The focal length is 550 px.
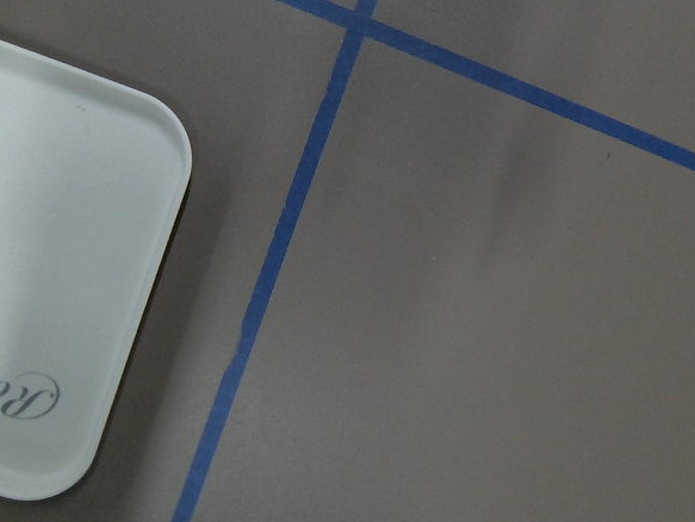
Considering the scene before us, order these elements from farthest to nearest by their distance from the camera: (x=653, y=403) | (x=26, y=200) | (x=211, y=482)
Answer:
(x=653, y=403), (x=211, y=482), (x=26, y=200)

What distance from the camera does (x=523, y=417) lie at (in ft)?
1.09

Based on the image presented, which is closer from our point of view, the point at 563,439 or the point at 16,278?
the point at 16,278

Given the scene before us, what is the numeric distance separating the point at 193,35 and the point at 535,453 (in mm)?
314

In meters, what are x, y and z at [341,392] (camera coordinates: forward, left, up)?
(0.321, 0.003, -0.076)

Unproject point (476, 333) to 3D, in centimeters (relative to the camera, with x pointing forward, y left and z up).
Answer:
(32.6, -7.6, -4.3)

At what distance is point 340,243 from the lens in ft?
1.03

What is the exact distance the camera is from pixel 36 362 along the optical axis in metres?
0.30

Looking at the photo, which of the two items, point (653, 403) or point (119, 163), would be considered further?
point (653, 403)

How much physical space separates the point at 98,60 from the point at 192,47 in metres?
0.05

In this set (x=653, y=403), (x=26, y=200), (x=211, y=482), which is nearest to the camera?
(x=26, y=200)

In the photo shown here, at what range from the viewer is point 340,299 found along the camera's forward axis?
316mm

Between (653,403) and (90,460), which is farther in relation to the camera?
(653,403)

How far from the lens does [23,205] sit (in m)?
0.29

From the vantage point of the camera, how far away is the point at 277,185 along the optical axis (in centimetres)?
30.8

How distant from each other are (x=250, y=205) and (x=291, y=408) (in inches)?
4.66

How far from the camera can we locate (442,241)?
0.32m

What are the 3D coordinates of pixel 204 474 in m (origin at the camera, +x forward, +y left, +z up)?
(0.315, 0.081, -0.121)

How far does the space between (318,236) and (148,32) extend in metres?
0.14

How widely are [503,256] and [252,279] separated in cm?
14.7

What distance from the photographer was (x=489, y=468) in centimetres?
33.3

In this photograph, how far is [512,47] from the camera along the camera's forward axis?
1.032 ft

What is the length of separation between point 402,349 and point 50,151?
0.724ft
